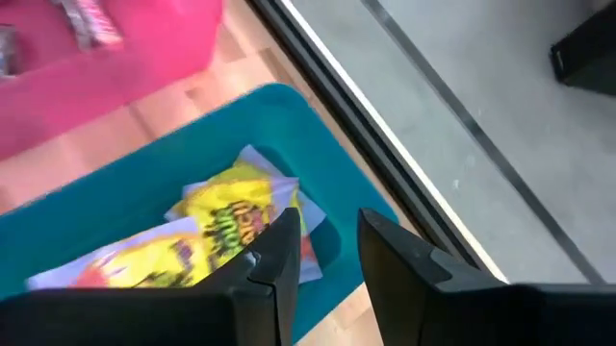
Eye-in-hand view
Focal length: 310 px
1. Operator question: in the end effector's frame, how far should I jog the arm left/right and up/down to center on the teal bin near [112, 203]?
left: 124 mm / down: 25 mm
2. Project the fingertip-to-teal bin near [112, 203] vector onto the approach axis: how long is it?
68 mm
